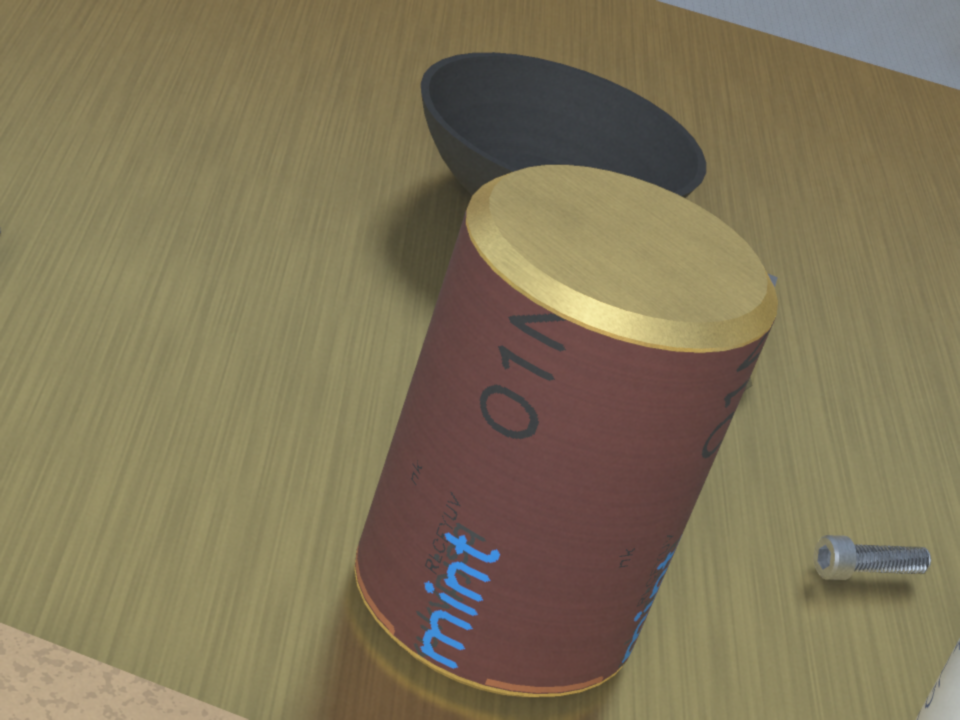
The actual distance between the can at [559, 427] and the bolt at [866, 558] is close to 159 millimeters.
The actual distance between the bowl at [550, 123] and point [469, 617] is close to 307 millimeters.
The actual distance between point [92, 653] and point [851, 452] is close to 269 millimeters.
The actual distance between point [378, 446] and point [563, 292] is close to 141 millimeters.
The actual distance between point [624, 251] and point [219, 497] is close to 133 millimeters.
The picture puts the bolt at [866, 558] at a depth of 553 millimeters.
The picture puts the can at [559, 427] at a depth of 429 millimeters.
